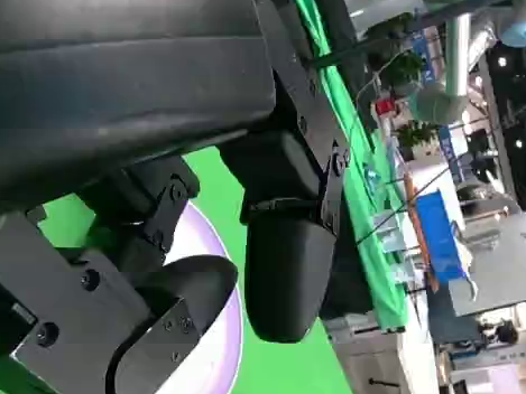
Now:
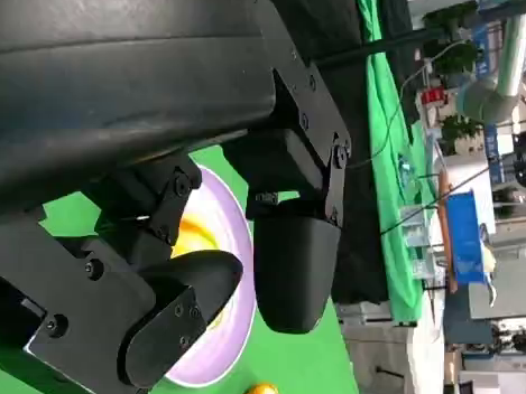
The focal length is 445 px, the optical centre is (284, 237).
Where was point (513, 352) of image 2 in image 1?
[498, 344]
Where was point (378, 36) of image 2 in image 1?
[327, 51]
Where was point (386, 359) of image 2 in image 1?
[377, 370]
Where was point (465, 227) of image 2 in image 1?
[438, 226]
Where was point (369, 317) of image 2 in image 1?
[357, 328]
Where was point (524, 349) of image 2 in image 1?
[508, 340]
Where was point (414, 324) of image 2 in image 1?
[401, 328]
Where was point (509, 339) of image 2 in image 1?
[493, 332]
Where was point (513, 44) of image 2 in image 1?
[455, 44]
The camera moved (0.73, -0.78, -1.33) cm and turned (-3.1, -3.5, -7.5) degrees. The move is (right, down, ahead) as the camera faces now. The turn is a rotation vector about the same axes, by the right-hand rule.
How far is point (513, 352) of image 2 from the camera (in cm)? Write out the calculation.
Same point in image 1: (498, 344)
Lens distortion: small
Corrected for the turn = (498, 344) rotated by (3.1, 3.5, 7.5) degrees = (515, 351)
Disparity in x = 515 - 513 = 2 px, too small to triangulate
Depth by eye ~ 383.0 cm
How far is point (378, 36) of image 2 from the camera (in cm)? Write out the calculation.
Same point in image 1: (327, 51)
Lens distortion: small
Corrected for the turn = (327, 51) rotated by (3.1, 3.5, 7.5) degrees = (382, 29)
Disparity in y = 29 - 36 = -7 px, too small to triangulate
Depth by eye ~ 88.8 cm
